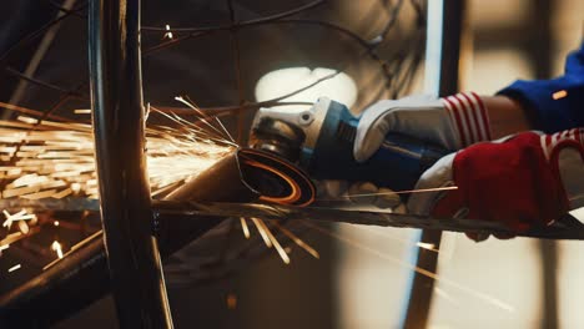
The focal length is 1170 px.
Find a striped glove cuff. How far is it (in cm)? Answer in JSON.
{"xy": [468, 117], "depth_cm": 173.0}
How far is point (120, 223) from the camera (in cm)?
131.1
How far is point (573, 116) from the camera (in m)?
1.741
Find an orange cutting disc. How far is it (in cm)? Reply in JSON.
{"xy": [276, 178], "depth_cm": 152.5}
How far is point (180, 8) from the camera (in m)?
2.308
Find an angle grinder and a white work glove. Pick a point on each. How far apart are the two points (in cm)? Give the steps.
Angle grinder: pixel (335, 147), depth ≈ 169.5 cm
White work glove: pixel (423, 122), depth ≈ 172.5 cm
Difference in the image plane ≈ 13.7 cm
Depth difference = 172.5 - 169.5 = 3.0 cm
Straight-line distance = √(difference in the image plane² + depth difference²) = √(13.7² + 3.0²) = 14.0 cm
